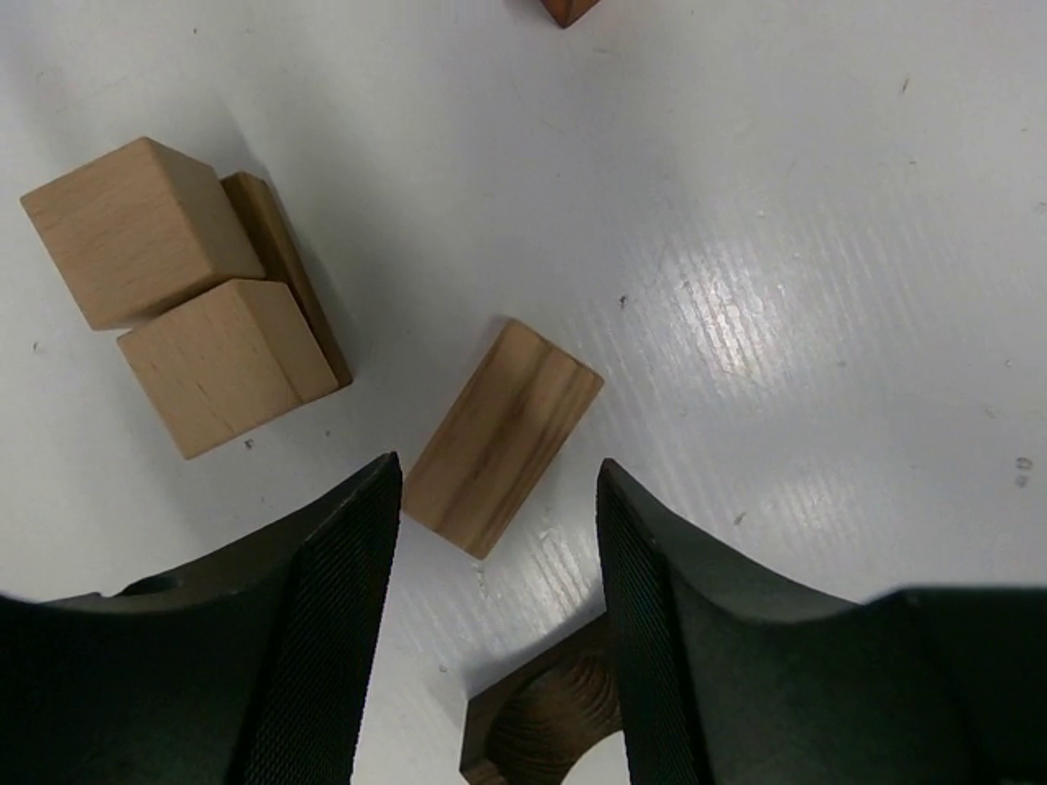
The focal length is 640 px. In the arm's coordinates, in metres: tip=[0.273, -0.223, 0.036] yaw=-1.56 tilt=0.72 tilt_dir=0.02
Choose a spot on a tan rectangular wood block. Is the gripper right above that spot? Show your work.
Tan rectangular wood block: at (529, 393)
Spot straight below the gripper: (500, 451)
Gap right in the picture ≈ 0.007 m
Gap up in the picture ≈ 0.016 m
Picture right, in the arm's axes = (cos(yaw), sin(yaw)) = (cos(-1.56), sin(-1.56)) = (0.011, -1.000)
Picture up, in the arm's axes = (-sin(yaw), cos(yaw)) = (1.000, 0.011)
Move = gap right × picture right + gap up × picture up = 0.007 × (0.011, -1.000) + 0.016 × (1.000, 0.011) = (0.016, -0.007) m
Goal = tip + move = (0.273, -0.223) + (0.016, -0.007) = (0.289, -0.230) m
Length of the move = √(0.016² + (-0.007)²) = 0.017 m
Lined up (within 0.02 m)? 0.017 < 0.02, so yes
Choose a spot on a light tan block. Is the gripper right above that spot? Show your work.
Light tan block: at (139, 229)
Spot straight below the gripper: (500, 451)
Gap right in the picture ≈ -0.071 m
Gap up in the picture ≈ 0.054 m
Picture right, in the arm's axes = (cos(yaw), sin(yaw)) = (cos(-1.56), sin(-1.56)) = (0.011, -1.000)
Picture up, in the arm's axes = (-sin(yaw), cos(yaw)) = (1.000, 0.011)
Move = gap right × picture right + gap up × picture up = -0.071 × (0.011, -1.000) + 0.054 × (1.000, 0.011) = (0.053, 0.072) m
Goal = tip + move = (0.273, -0.223) + (0.053, 0.072) = (0.326, -0.151) m
Length of the move = √(0.053² + 0.072²) = 0.089 m
Lined up (within 0.02 m)? 0.089 ≥ 0.02, so no
